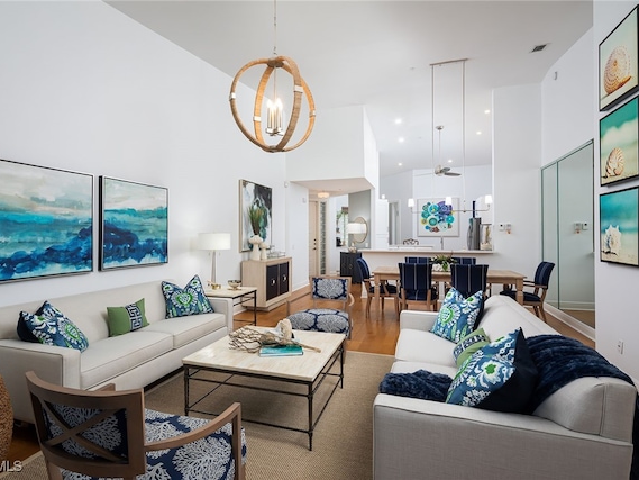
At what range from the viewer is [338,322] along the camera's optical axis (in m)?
3.70

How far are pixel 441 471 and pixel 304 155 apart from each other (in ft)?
20.9

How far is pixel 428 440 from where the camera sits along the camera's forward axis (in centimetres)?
142

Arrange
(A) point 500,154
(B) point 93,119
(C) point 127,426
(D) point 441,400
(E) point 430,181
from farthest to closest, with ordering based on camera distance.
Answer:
(E) point 430,181 → (A) point 500,154 → (B) point 93,119 → (D) point 441,400 → (C) point 127,426

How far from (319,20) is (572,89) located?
367cm

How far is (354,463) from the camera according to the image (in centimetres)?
201

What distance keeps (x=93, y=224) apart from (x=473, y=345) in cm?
338

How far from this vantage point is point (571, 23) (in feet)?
14.0

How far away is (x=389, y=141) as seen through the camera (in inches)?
358

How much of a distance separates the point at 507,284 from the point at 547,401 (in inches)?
170

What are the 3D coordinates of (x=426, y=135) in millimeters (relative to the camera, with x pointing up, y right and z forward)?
(2556, 2597, 8680)

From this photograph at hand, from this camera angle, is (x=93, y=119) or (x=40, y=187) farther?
(x=93, y=119)

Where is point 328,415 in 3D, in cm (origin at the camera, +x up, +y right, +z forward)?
(-127, 6, 253)

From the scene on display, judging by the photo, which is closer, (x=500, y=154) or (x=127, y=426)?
(x=127, y=426)

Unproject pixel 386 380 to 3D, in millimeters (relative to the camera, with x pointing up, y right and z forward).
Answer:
(-778, 370, 1954)

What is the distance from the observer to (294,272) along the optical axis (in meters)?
7.64

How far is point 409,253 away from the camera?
6.65 metres

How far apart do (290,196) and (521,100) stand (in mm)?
4553

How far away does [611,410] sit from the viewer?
128cm

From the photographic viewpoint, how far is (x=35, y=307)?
257cm

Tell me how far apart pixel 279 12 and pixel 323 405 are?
12.8 ft

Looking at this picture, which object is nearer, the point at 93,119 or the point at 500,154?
the point at 93,119

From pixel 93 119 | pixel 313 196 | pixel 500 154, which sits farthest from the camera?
pixel 313 196
